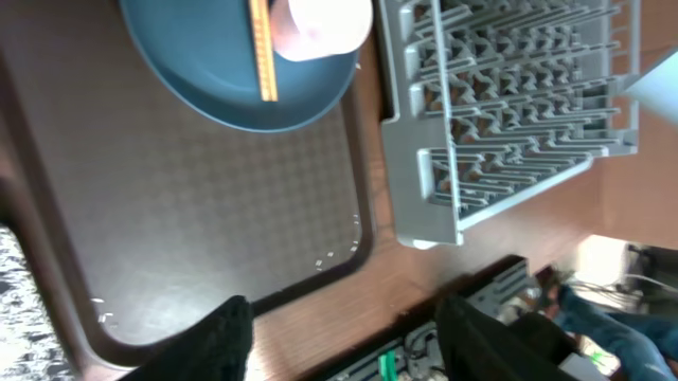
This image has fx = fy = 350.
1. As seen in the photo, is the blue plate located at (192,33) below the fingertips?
no
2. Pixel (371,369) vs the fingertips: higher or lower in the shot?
lower
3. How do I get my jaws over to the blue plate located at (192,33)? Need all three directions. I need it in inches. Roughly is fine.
5 in to the left, then 3 in up, then 10 in forward
